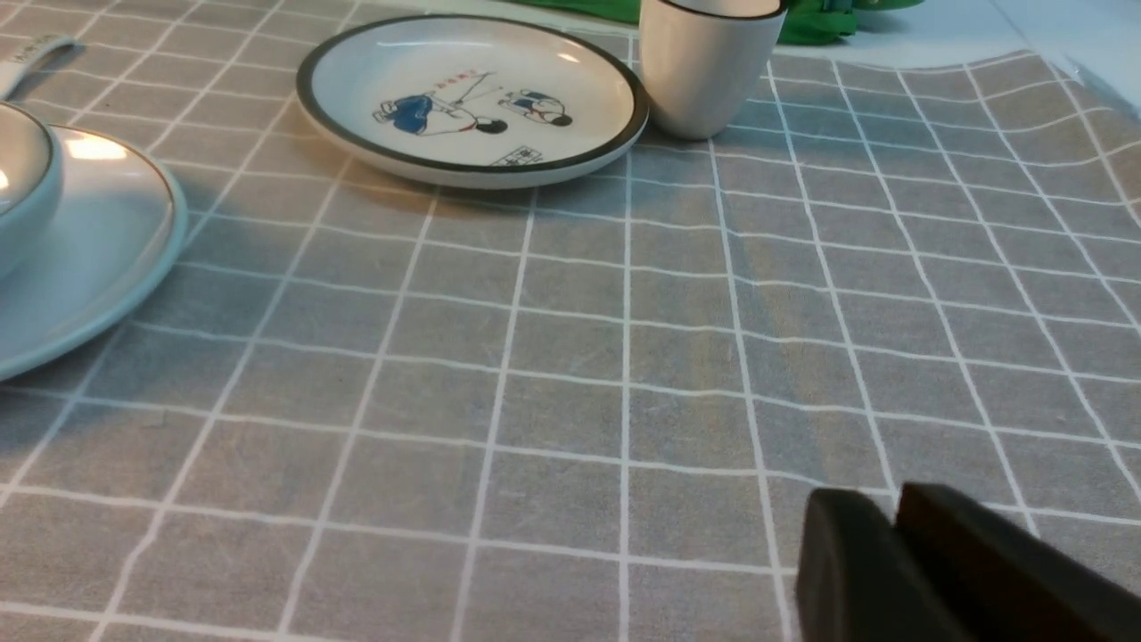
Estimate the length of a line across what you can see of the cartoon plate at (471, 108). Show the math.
Physical size ~ 18.6 cm
Edges: (295, 82), (644, 121)
Size in the image = sqrt((644 - 295)**2 + (121 - 82)**2) = 351 px
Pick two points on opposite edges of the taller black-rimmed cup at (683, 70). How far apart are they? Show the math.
Physical size ~ 7.0 cm
Edges: (638, 70), (763, 70)
Size in the image = 763 - 638 = 125 px
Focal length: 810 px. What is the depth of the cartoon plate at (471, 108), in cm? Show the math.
Distance = focal length * physical size / size in the image = 810 * 18.6 / 351 = 42.9 cm
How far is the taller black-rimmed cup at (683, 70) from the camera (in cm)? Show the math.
Distance = focal length * physical size / size in the image = 810 * 7.0 / 125 = 45.4 cm
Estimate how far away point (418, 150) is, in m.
0.42
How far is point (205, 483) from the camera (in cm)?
26.5
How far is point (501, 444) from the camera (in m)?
0.29
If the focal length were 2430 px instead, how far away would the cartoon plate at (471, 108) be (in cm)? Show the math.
Distance = focal length * physical size / size in the image = 2430 * 18.6 / 351 = 128.8 cm
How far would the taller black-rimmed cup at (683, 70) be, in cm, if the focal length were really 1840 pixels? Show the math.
Distance = focal length * physical size / size in the image = 1840 * 7.0 / 125 = 103.0 cm
